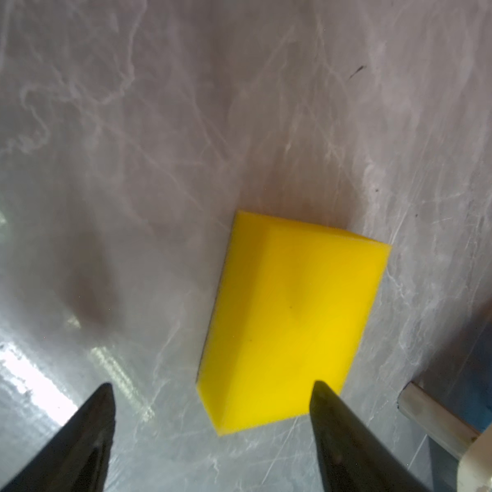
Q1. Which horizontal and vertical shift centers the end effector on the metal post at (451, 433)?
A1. 7.0 in to the right and 4.8 in down should do it.

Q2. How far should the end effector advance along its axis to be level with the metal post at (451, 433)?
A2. 2.3 in ahead.

